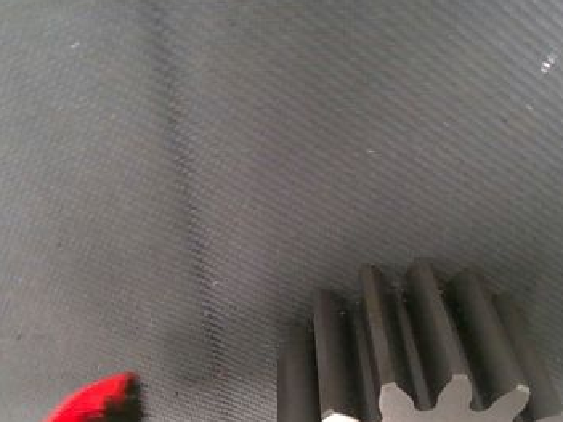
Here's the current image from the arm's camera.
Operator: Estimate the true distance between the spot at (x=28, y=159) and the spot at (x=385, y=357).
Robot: 5 cm.
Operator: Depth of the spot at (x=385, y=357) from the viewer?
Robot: 7 cm.
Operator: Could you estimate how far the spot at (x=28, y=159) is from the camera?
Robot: 8 cm.
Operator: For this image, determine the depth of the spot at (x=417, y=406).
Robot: 7 cm.
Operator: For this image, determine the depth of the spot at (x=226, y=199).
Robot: 9 cm.
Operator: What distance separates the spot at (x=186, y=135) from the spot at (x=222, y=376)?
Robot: 4 cm.
